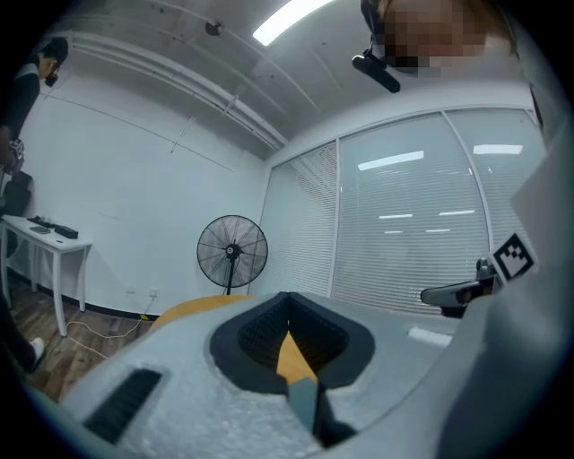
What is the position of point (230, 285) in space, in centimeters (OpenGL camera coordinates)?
(-61.3, -65.3, -134.7)

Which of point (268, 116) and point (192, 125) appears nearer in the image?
point (192, 125)

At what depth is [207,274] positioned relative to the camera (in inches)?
48.11

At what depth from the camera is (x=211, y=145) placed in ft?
5.320

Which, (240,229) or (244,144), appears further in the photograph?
(244,144)

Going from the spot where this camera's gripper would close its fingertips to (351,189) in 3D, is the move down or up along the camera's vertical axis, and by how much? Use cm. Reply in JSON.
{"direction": "up", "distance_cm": 37.1}

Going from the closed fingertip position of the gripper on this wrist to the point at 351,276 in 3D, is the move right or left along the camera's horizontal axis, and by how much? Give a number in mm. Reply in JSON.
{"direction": "right", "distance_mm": 468}

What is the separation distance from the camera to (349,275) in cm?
91.3

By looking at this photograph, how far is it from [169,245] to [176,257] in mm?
165

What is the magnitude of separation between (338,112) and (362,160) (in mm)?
997

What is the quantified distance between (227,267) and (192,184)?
3.643ft

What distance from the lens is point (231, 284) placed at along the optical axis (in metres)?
1.363

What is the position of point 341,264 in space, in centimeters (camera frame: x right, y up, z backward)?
(42.5, -29.5, -98.1)

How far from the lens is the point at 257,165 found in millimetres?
2213

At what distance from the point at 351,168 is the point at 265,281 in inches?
58.39

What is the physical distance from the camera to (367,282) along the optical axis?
2.665ft

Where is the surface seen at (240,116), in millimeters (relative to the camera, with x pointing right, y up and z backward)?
(-621, 1496, -1507)

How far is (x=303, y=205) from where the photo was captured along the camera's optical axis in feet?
4.635

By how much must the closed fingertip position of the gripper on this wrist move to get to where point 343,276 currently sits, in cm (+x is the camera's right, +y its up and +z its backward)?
(42.1, -33.0, -83.2)

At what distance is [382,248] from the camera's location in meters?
0.810

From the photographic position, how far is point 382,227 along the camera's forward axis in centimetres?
84.8

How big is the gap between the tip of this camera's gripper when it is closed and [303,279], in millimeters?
1139

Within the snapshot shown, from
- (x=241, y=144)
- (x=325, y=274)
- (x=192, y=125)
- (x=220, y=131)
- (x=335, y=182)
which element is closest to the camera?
(x=325, y=274)

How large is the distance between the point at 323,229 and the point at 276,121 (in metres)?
2.340

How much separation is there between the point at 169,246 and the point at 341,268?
175.3 cm

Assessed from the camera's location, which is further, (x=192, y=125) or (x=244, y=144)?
(x=244, y=144)

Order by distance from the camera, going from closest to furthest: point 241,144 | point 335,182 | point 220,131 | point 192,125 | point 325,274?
point 325,274, point 335,182, point 192,125, point 220,131, point 241,144
